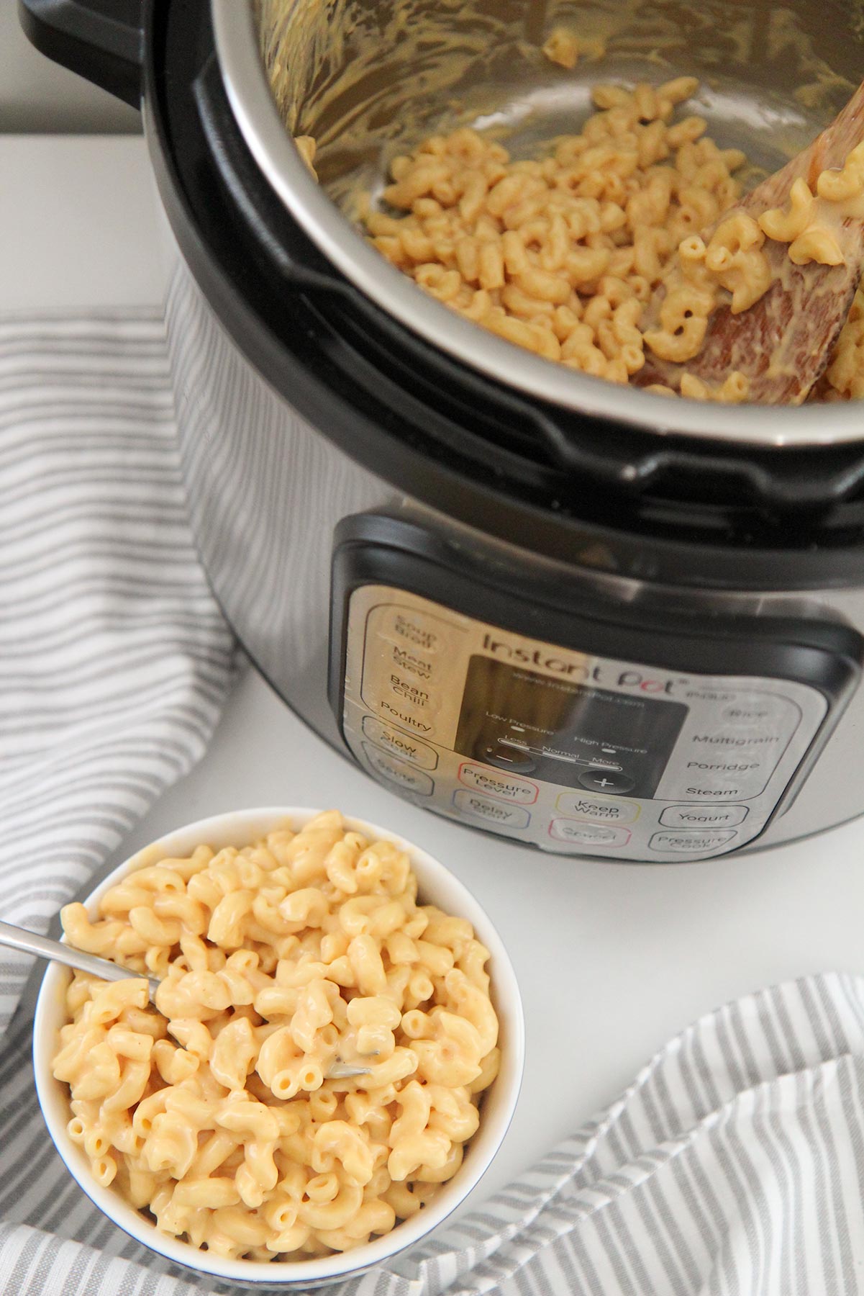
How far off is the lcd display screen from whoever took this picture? 533 millimetres
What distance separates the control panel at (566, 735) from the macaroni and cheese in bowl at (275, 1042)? 126 millimetres
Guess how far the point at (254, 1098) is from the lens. 555 millimetres
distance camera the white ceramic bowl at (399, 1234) 544 millimetres
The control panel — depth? 535 millimetres
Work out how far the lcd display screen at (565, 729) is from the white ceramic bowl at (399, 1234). 157 millimetres
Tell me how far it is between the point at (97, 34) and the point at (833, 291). 237 millimetres
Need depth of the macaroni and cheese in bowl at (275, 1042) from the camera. 547 millimetres
